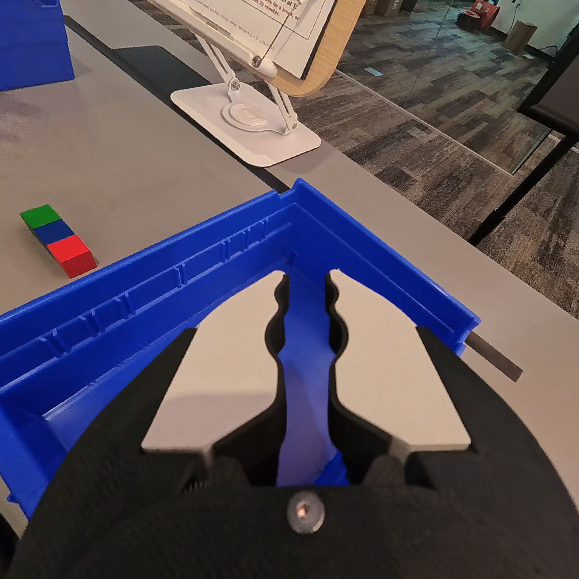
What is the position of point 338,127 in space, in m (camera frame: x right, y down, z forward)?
(0.342, -1.091, 2.118)

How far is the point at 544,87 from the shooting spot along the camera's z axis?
1.816 feet

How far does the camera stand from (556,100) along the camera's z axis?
0.555 m

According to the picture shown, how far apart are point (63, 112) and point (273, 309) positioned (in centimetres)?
53.2

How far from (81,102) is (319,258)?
1.422 feet

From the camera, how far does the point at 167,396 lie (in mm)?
76

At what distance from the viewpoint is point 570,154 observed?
2.744 m

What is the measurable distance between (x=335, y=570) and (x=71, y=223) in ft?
1.341

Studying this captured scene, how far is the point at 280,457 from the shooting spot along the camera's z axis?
0.259 meters

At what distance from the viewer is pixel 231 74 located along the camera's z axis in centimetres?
54.7

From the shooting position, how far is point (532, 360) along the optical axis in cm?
36.7

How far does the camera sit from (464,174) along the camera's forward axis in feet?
6.895

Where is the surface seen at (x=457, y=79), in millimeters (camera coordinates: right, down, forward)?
(1840, -2274, 3314)

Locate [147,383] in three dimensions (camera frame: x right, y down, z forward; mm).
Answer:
(-34, 23, 80)

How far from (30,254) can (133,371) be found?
6.49 inches

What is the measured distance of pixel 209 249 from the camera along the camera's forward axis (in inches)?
10.68

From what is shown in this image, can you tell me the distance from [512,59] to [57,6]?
611.7 centimetres
